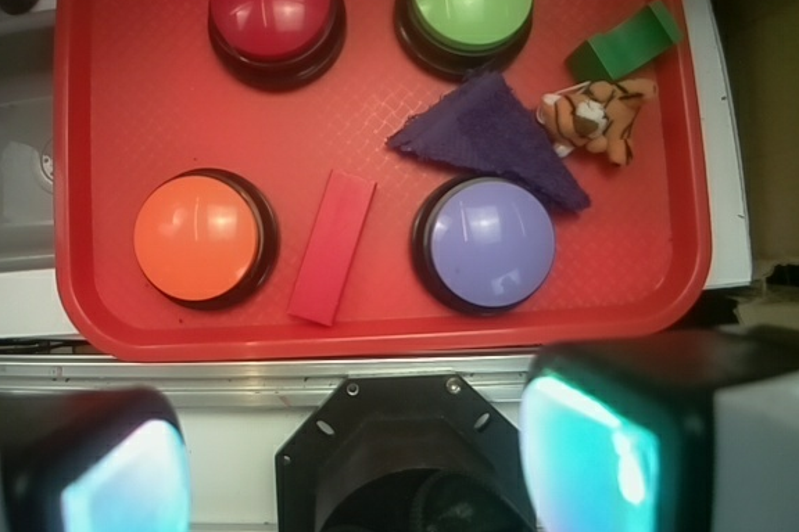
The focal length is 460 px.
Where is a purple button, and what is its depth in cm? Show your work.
Pixel: (491, 240)
Edges: (415, 245), (555, 245)
Span in the image = 555 − 415 = 140 px
Actual span ≈ 8.1 cm
Depth = focal length × actual span / span in the image = 460 × 8.1 / 140 = 26.6 cm
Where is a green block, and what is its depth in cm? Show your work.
Pixel: (624, 43)
Edges: (573, 77), (673, 20)
Span in the image = √((673 − 573)² + (77 − 20)²) = 115 px
Actual span ≈ 7.0 cm
Depth = focal length × actual span / span in the image = 460 × 7.0 / 115 = 28.0 cm
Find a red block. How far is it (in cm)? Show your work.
Pixel: (332, 247)
Edges: (308, 320), (353, 176)
Span in the image = √((353 − 308)² + (320 − 176)²) = 151 px
Actual span ≈ 9.2 cm
Depth = focal length × actual span / span in the image = 460 × 9.2 / 151 = 28.0 cm
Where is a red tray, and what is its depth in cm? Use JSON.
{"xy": [95, 162], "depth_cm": 28.9}
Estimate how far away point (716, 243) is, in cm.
29.7
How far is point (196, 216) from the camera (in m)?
0.258
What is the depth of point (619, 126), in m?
0.269
